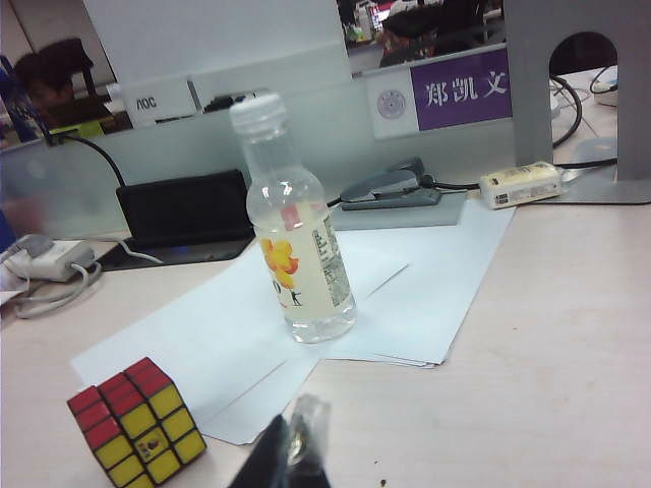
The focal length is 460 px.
- What's the bottle's width? Round it.
- Approximately 6cm.
- Which is the closer of the two, the cube or the bottle?
- The cube.
- How long is the bottle physically? Round it.
- Approximately 20cm.
